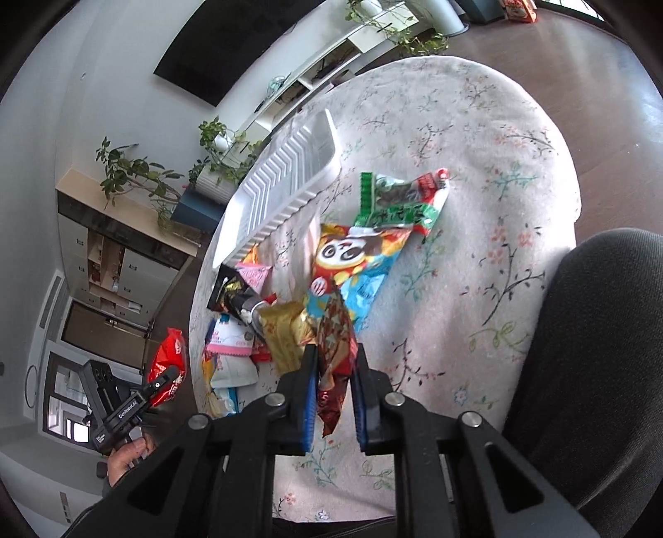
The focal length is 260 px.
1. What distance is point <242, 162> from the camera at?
About 76.0 inches from the camera.
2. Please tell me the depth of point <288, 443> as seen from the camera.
Approximately 2.5 inches.
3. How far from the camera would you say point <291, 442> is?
2.5 inches or so.
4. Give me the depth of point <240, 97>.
Depth: 64.5 inches.
